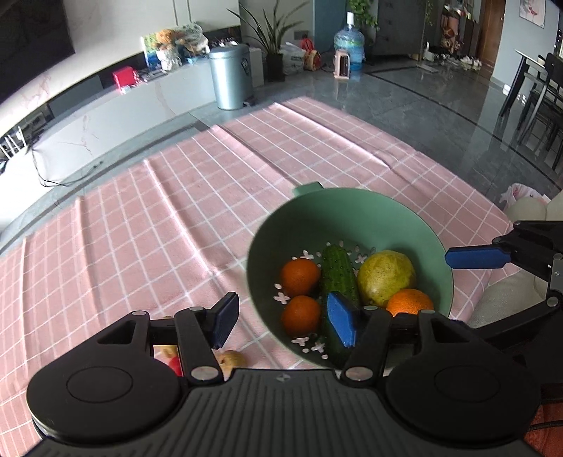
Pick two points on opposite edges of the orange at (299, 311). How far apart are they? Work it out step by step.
Physical size ~ 3.9 cm
Endpoints: (294, 297), (309, 334)
Apparent size = sqrt((309 - 294)**2 + (334 - 297)**2) = 40 px
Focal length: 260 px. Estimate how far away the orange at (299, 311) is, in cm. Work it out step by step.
Depth = focal length * physical size / apparent size = 260 * 3.9 / 40 = 25.4 cm
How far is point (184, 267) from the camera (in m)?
0.324
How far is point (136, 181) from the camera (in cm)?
44.7
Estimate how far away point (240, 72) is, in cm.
133.7
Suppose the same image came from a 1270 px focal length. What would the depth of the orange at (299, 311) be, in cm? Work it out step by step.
Depth = focal length * physical size / apparent size = 1270 * 3.9 / 40 = 123.8 cm
